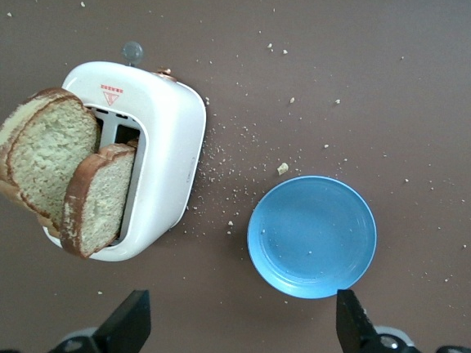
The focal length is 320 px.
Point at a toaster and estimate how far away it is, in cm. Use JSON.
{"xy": [135, 103], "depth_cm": 32.7}
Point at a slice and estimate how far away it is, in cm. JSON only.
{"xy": [99, 185], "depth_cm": 28.6}
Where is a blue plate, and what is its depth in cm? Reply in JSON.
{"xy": [311, 232], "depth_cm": 50.1}
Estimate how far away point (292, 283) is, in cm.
50.8
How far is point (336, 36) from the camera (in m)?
0.459
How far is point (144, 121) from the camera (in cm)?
33.0
